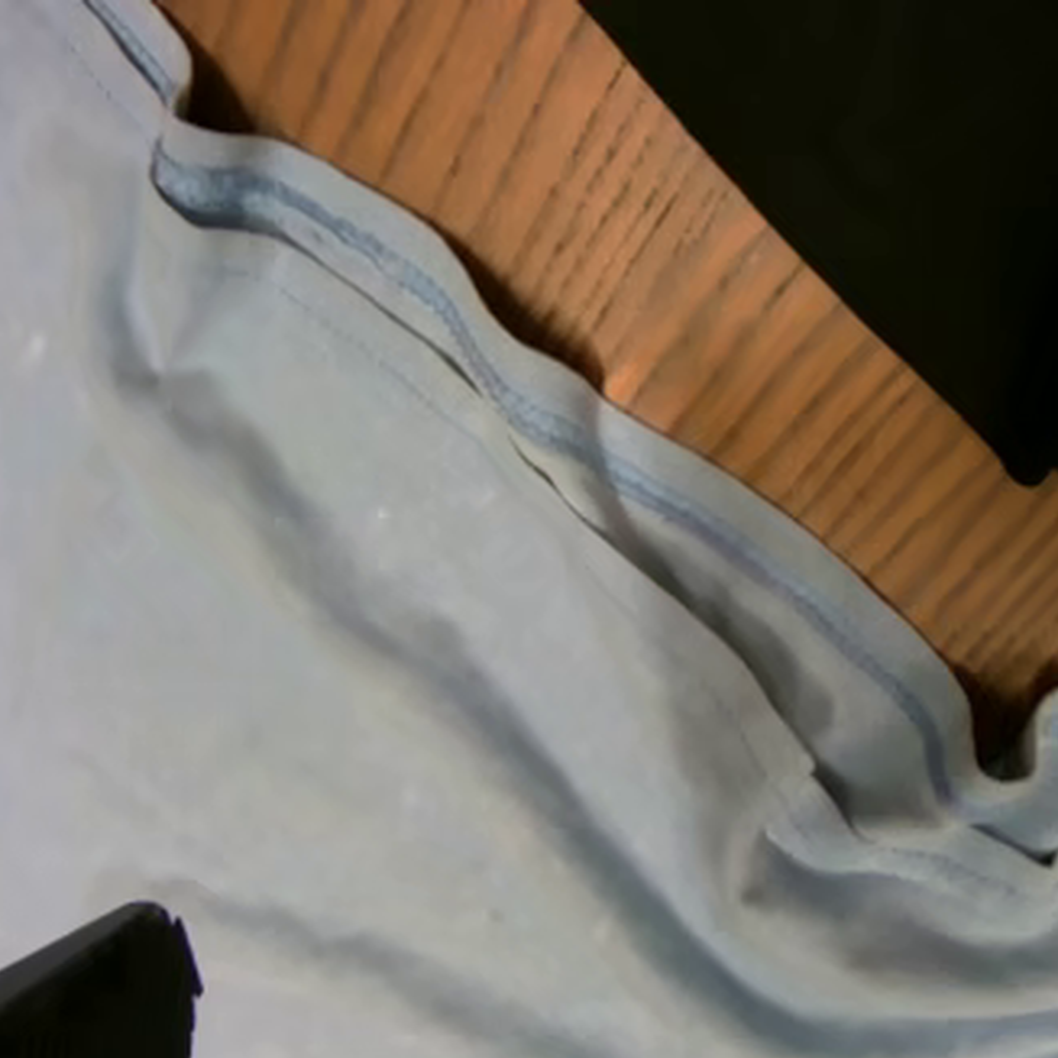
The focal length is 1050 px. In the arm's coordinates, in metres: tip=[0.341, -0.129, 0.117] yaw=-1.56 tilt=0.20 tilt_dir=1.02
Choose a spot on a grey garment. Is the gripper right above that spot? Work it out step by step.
Grey garment: pixel (205, 600)
Going straight down, the gripper lands at: (790, 561)
Offset right in the picture ≈ -0.133 m
Offset up in the picture ≈ -0.017 m
Picture right, in the arm's axes = (cos(yaw), sin(yaw)) = (cos(-1.56), sin(-1.56)) = (0.011, -1.000)
Picture up, in the arm's axes = (-sin(yaw), cos(yaw)) = (1.000, 0.011)
Move = offset right × picture right + offset up × picture up = -0.133 × (0.011, -1.000) + (-0.017) × (1.000, 0.011) = (-0.018, 0.133) m
Target = tip + move = (0.341, -0.129) + (-0.018, 0.133) = (0.323, 0.004) m
Distance to move = √((-0.018)² + 0.133²) = 0.134 m
Lined up (within 0.02 m)? 0.134 ≥ 0.02, so no
